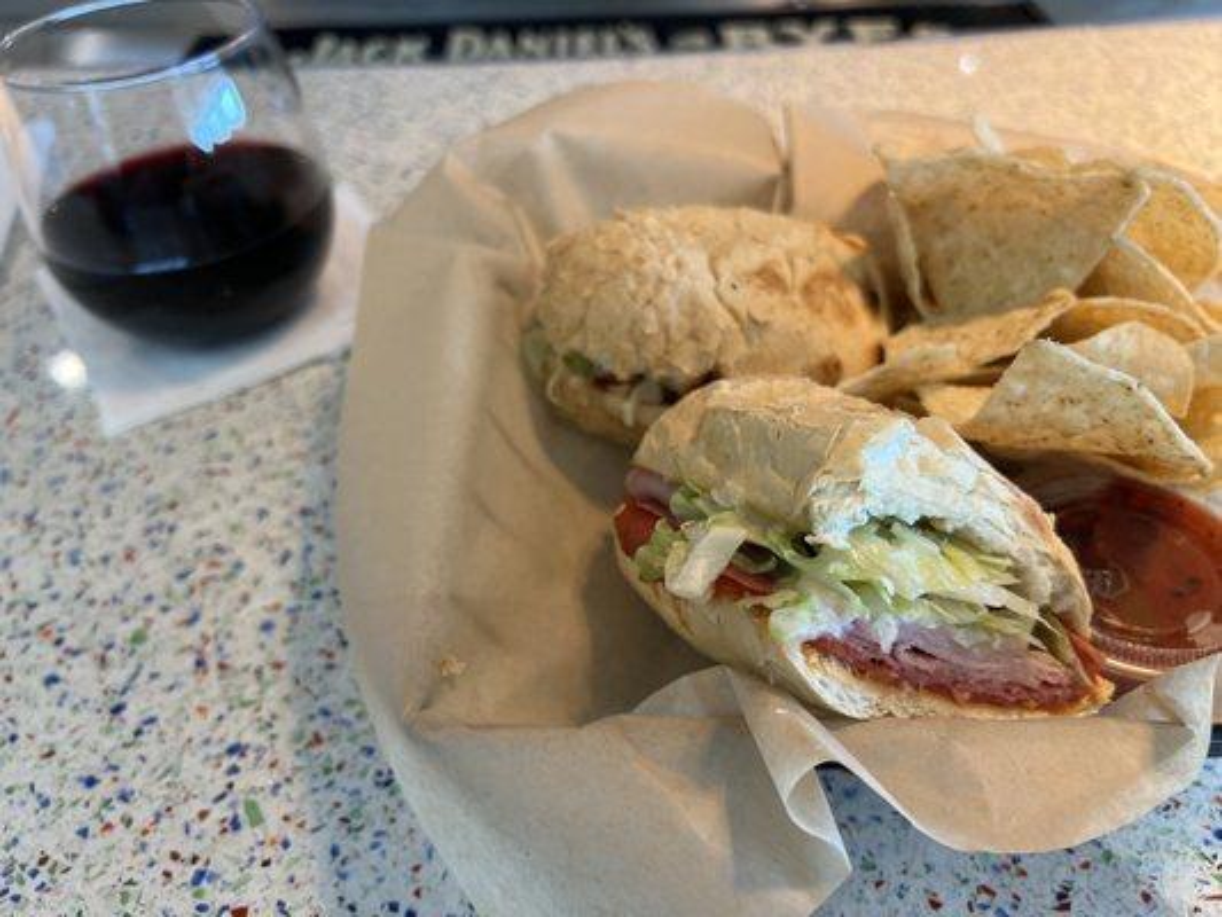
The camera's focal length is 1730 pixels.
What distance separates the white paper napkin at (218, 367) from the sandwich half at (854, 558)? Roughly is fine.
Roughly 27 cm in a straight line.
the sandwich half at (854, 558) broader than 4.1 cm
yes
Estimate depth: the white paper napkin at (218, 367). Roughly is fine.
57 cm or so.
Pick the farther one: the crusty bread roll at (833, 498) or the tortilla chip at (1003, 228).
The more distant is the tortilla chip.
